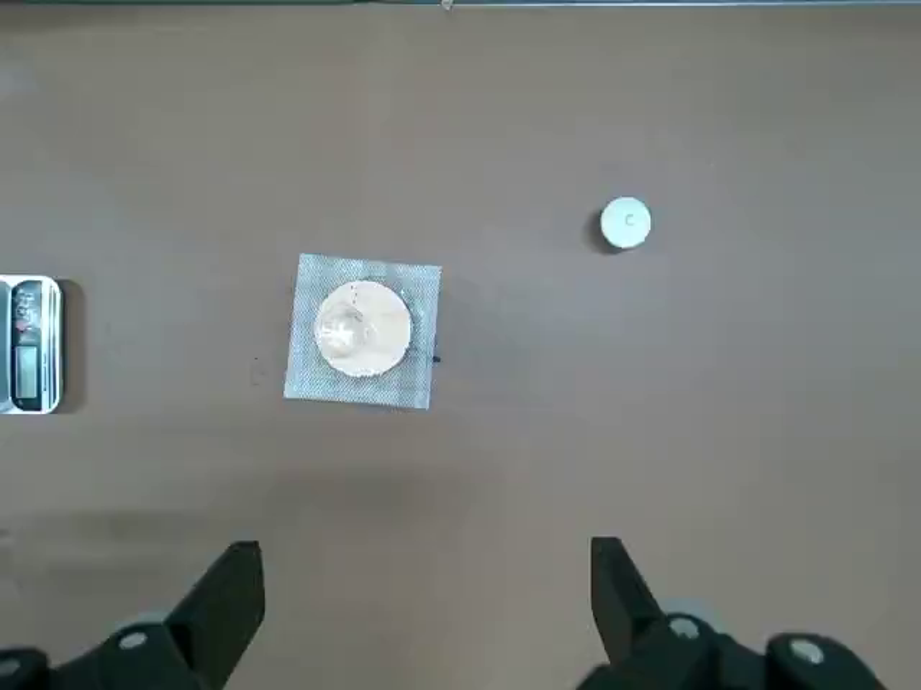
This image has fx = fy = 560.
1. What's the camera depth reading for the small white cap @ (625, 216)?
584 millimetres.
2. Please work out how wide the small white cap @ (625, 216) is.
Something like 53 millimetres.
